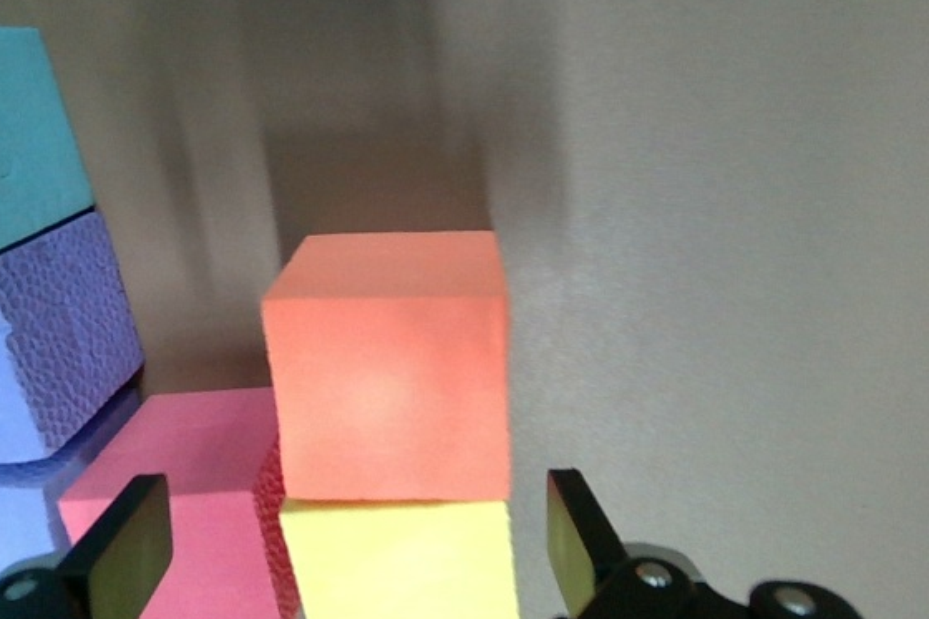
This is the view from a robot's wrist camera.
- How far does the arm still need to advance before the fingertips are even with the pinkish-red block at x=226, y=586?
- 14 mm
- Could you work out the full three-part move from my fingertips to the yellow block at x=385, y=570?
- 6 mm to the right, 32 mm down, 10 mm forward
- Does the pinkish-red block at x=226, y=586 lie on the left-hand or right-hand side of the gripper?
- left
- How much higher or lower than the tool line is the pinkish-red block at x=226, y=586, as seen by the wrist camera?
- 40 mm down
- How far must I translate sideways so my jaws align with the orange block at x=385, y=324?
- 7 mm to the right
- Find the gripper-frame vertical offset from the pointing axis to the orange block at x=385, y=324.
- 41 mm up
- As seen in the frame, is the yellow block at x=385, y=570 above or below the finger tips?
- below
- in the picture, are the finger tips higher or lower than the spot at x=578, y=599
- higher
